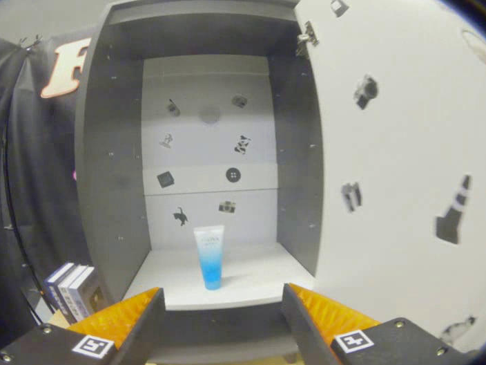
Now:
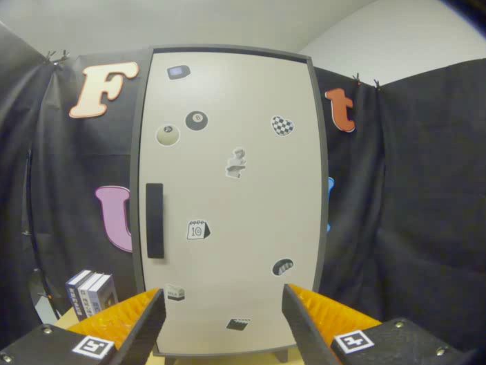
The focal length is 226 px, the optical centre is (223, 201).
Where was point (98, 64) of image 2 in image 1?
[70, 41]
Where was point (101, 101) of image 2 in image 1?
[73, 77]
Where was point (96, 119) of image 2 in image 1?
[68, 96]
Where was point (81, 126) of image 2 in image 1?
[53, 106]
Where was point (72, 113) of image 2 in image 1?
[43, 93]
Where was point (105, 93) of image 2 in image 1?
[77, 68]
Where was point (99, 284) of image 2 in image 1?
[81, 279]
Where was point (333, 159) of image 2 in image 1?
hidden
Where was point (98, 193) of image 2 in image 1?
[76, 175]
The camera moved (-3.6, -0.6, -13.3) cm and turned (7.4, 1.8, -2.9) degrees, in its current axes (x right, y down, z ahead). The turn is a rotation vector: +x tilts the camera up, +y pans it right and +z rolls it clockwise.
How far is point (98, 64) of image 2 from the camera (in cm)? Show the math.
Same point in image 1: (70, 41)
Lens distortion: too large to triangulate
Depth: about 71.7 cm
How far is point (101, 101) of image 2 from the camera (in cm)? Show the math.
Same point in image 1: (73, 77)
Lens distortion: too large to triangulate
Depth: about 74.7 cm
